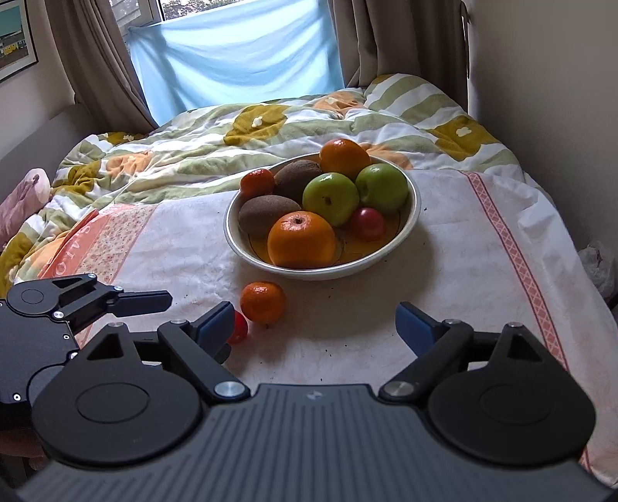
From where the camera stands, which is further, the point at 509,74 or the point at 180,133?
the point at 180,133

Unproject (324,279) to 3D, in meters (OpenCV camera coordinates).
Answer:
(0.010, 0.035, 0.235)

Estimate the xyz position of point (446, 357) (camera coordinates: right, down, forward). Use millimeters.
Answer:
(37, 33, 68)

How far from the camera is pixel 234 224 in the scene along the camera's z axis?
29.3 cm

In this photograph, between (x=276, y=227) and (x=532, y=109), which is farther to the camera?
(x=532, y=109)

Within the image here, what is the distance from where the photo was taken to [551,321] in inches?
6.89

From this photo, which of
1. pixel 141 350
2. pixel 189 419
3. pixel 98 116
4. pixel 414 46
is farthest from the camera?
pixel 98 116

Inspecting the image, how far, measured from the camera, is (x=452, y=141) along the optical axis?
755 millimetres

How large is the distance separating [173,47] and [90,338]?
1621mm

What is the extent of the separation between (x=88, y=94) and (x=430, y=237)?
190.0 centimetres

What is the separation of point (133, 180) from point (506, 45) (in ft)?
4.814

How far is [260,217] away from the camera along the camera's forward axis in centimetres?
28.0

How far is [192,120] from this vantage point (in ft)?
3.895

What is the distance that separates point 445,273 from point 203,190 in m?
0.732

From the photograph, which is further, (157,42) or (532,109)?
(157,42)

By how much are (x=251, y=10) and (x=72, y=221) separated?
4.218 feet

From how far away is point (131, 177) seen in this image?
3.094 feet

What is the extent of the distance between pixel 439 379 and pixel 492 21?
1283 mm

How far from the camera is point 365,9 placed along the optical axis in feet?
2.896

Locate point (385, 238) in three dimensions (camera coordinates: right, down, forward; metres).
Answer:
(0.069, 0.001, 0.266)

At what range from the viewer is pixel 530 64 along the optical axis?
23.94 inches

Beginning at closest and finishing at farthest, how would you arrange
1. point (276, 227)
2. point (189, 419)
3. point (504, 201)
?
point (189, 419) < point (276, 227) < point (504, 201)

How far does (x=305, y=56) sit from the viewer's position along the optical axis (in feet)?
4.242
